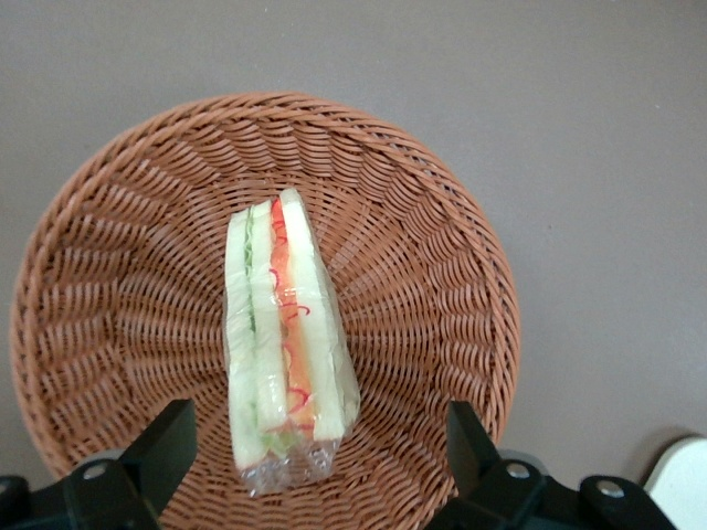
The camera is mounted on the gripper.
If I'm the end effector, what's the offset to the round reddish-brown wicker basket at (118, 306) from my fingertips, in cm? 14.6 to the left, then 0.8 up, then 12.5 forward
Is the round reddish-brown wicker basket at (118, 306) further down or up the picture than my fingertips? up
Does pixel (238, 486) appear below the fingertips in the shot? yes
